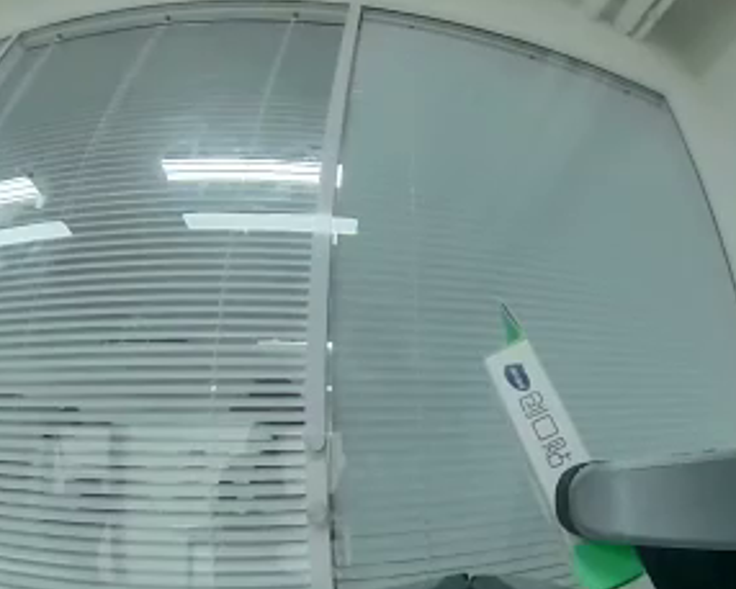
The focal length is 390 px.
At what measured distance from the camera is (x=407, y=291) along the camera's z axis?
72.9cm

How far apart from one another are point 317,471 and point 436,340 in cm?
30.5

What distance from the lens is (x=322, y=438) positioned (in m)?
0.581

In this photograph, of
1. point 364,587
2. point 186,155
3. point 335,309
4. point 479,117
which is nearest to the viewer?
point 364,587

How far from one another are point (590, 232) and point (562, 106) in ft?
1.546

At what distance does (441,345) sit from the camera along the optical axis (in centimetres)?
68.5

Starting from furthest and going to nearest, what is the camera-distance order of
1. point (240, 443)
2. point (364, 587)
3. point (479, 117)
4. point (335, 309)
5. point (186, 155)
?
point (479, 117), point (186, 155), point (335, 309), point (240, 443), point (364, 587)

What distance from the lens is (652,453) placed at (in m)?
0.610

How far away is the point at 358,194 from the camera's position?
2.698 ft

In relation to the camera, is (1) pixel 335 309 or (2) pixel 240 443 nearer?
(2) pixel 240 443

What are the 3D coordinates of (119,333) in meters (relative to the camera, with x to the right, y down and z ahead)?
(-0.436, 0.048, 0.662)

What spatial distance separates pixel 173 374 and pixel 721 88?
1.978 metres

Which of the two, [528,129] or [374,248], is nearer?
[374,248]

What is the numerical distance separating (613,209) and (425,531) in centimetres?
90.2

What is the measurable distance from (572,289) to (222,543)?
0.819 metres

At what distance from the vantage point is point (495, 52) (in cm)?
113.9

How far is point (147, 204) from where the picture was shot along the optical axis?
2.573ft

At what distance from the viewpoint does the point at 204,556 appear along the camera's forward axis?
507 mm

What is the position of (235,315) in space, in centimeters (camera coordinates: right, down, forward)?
(-22.8, 3.0, 68.4)

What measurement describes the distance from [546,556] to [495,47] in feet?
4.619

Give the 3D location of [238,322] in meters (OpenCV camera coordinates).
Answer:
(-0.222, 0.043, 0.678)

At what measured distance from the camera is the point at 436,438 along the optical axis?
0.607 metres

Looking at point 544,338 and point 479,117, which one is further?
point 479,117
